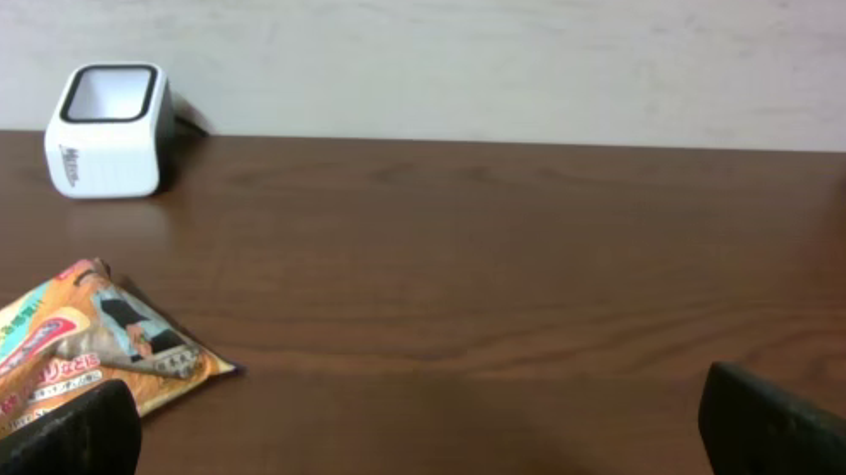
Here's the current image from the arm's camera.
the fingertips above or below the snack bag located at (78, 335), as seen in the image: Below.
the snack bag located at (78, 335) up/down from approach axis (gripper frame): Down 9.7 centimetres.
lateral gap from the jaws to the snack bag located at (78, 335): Left 17.0 centimetres.
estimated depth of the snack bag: 28.1 centimetres.
